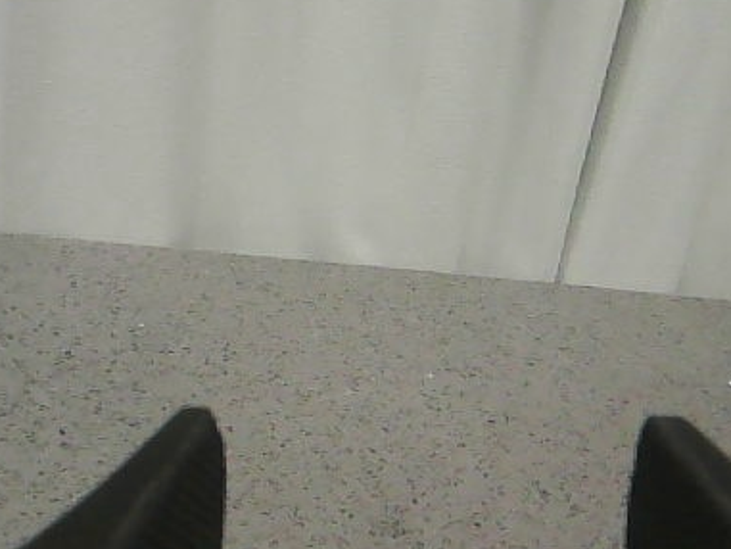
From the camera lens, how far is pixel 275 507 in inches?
16.33

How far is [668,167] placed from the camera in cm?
60.9

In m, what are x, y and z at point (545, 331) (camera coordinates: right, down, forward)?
(0.112, 0.035, 0.581)

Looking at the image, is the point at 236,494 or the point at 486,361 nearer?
the point at 236,494

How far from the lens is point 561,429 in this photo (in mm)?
498

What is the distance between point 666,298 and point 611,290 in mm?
41

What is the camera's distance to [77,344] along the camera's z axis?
487 mm

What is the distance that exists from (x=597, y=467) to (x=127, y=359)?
0.787 feet

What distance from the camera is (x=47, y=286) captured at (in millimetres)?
524

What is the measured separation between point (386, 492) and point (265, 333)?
128mm

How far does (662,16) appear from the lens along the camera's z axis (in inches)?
21.77

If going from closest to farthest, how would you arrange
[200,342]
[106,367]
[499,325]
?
[106,367]
[200,342]
[499,325]

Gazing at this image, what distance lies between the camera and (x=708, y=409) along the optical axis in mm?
539

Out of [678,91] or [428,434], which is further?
[678,91]

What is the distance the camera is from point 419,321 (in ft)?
1.851

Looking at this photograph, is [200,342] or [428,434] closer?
[428,434]

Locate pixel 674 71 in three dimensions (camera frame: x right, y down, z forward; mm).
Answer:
(192, -126, 571)

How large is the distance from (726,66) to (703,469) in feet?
1.766

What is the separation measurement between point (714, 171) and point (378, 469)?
335 millimetres

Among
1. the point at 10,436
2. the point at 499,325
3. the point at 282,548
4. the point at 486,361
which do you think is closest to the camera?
the point at 282,548

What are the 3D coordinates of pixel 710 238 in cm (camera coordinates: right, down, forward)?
(24.8, -2.5, 66.5)

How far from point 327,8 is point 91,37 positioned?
0.130 m

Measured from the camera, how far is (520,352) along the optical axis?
0.556 metres
